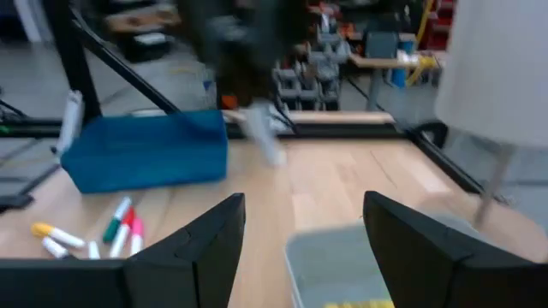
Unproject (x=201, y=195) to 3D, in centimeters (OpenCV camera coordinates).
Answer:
(-11.9, 6.5, 44.7)

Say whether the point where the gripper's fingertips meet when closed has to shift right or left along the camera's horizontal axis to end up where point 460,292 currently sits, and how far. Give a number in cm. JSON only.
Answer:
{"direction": "right", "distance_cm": 2.8}

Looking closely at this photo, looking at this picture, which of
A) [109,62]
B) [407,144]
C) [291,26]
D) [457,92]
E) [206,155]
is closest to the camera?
[291,26]

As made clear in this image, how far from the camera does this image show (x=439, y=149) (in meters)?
0.59

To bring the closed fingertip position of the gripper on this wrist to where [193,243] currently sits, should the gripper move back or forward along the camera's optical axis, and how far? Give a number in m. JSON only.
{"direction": "back", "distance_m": 0.044}

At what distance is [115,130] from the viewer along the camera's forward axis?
1.824ft

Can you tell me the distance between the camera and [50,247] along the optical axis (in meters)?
0.33

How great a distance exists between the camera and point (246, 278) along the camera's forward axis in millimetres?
313

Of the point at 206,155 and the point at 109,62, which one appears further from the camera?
the point at 109,62

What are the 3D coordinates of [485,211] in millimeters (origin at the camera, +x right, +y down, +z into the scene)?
(260, 70, 339)

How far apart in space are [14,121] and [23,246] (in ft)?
1.44

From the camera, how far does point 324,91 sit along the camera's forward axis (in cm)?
218.8

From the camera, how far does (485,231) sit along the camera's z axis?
33.7 centimetres

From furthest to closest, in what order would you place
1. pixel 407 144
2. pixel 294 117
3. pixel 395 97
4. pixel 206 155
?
pixel 395 97 → pixel 294 117 → pixel 407 144 → pixel 206 155

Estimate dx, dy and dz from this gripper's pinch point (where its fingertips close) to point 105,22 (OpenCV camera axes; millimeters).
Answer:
(-116, -101, 61)

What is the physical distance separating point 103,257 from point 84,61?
40.9 centimetres

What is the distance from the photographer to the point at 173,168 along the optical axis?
44.7 centimetres

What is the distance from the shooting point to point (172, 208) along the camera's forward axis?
0.41 m

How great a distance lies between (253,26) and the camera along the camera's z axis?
0.437ft

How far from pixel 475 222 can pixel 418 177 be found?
0.17 metres

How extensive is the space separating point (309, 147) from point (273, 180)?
0.15 m

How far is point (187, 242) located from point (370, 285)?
29.7cm

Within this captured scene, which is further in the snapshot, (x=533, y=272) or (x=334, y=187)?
(x=334, y=187)

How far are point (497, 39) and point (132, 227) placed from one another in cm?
46.6

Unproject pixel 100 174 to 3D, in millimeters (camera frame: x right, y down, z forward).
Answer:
(-270, 29, 425)

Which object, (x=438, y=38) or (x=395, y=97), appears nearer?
(x=438, y=38)

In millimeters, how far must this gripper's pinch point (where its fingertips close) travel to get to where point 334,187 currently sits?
378
